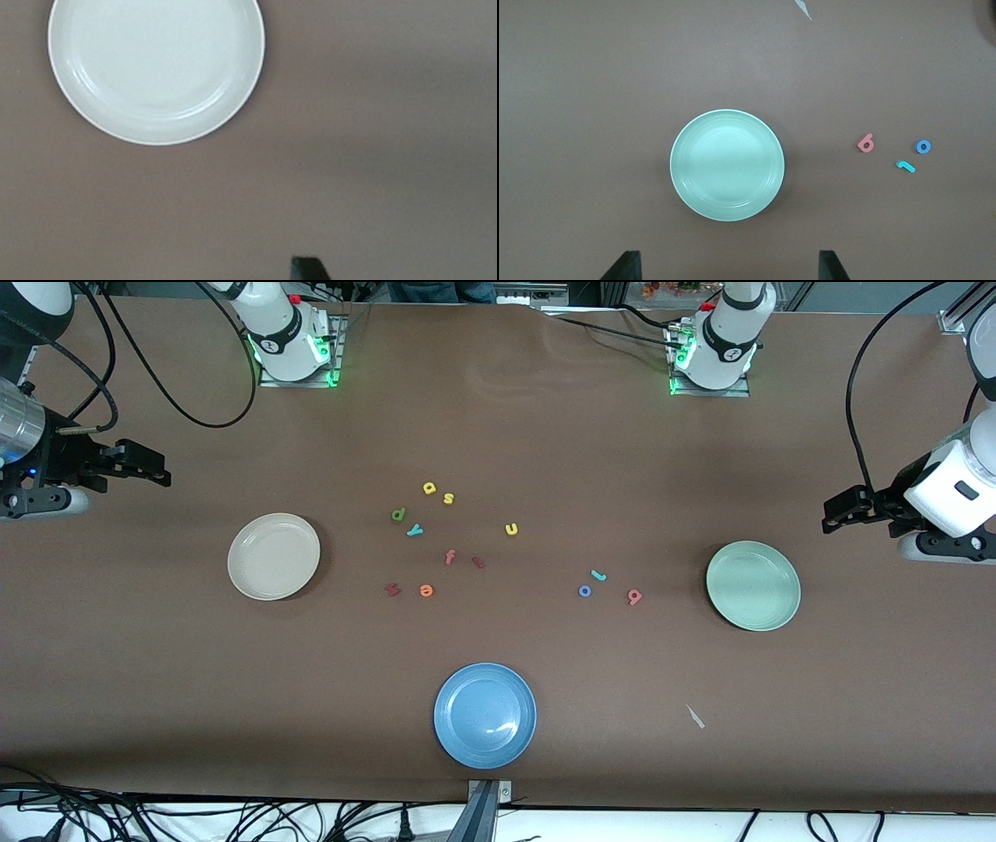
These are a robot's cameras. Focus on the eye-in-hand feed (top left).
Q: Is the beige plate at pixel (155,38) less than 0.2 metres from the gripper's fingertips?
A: no
